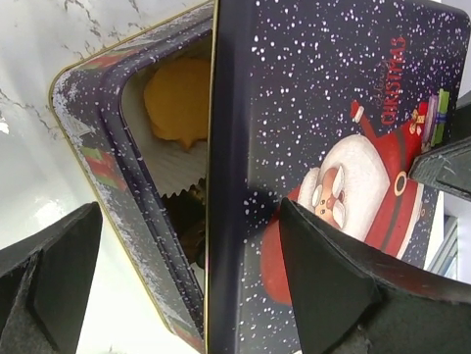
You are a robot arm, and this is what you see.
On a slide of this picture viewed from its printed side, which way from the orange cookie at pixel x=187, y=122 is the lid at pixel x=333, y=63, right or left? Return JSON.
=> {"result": "right"}
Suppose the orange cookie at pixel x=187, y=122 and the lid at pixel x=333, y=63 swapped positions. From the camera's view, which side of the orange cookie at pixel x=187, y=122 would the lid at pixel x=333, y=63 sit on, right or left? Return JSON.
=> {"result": "left"}
